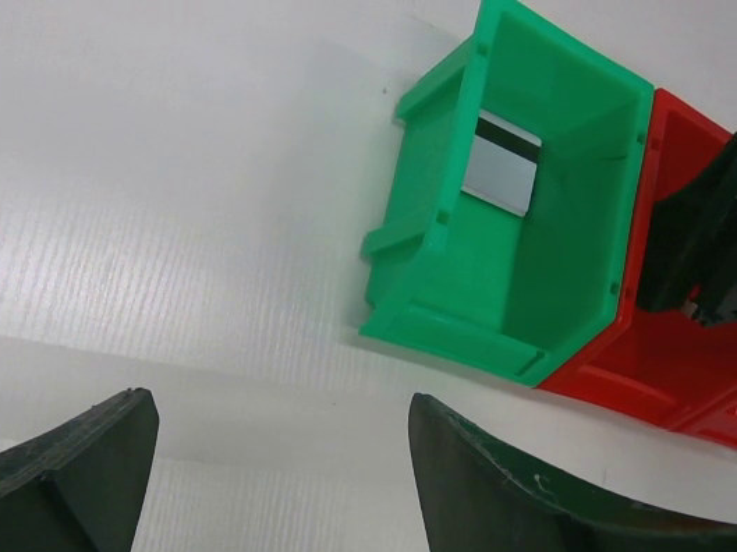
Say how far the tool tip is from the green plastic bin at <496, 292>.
Distance is 24.7 cm.
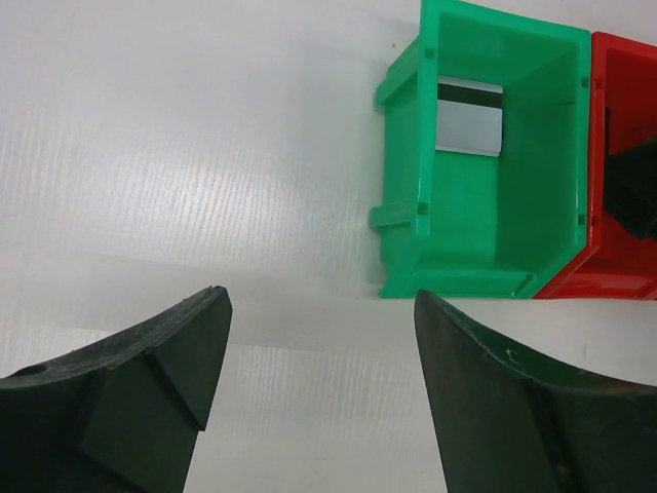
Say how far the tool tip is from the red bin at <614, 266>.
Distance is 29.6 cm.
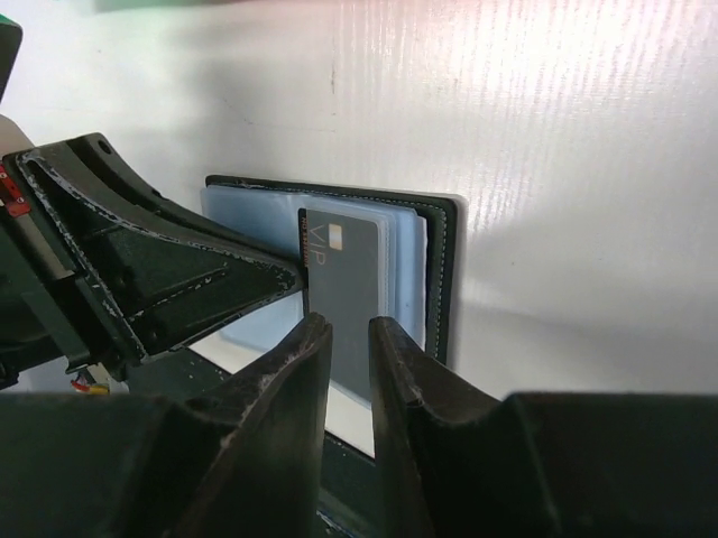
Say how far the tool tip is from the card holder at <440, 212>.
Distance is 5.8 cm.
